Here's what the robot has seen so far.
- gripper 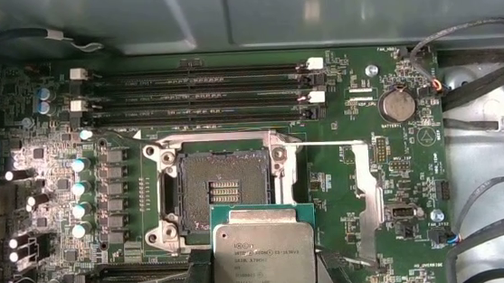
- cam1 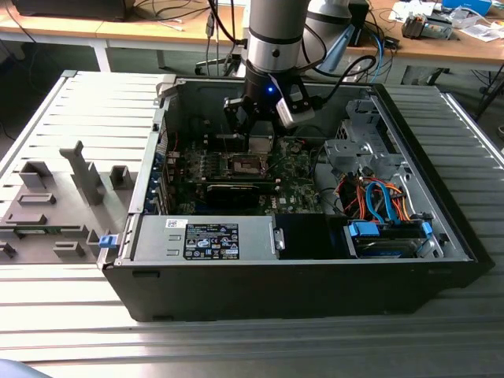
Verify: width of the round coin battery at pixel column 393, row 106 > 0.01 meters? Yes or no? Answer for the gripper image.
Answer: yes
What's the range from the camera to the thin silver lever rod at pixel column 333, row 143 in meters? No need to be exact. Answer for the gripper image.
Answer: Approximately 0.23 meters.
